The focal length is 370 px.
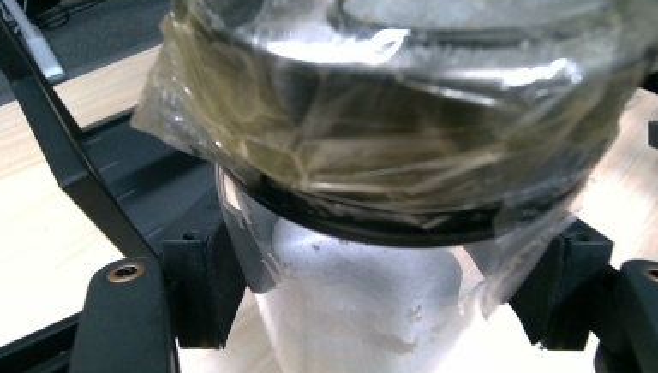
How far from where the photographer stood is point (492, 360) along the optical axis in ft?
0.732

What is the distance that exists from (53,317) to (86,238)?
0.058 meters

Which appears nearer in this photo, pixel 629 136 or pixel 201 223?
pixel 201 223

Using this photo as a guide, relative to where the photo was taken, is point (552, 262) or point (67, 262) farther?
point (67, 262)

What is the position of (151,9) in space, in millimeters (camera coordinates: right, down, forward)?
(-872, -873, 1823)

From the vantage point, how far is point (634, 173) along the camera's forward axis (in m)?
0.317

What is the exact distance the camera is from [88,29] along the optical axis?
1694 mm

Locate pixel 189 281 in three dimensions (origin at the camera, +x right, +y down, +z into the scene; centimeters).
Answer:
(-2.7, 1.9, 7.4)

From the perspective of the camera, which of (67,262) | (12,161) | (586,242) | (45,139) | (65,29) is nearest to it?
(586,242)

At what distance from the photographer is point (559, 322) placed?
7.5 centimetres

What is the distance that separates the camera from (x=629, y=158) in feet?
1.080

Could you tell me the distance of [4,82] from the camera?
147.9cm

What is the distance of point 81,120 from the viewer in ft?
1.195

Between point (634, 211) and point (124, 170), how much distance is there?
0.418 meters

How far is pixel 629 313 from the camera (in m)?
0.060

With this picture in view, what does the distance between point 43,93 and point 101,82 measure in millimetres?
277

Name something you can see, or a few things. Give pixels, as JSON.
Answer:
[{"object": "foil-wrapped jar", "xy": [384, 189]}]

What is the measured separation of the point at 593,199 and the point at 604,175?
0.035m
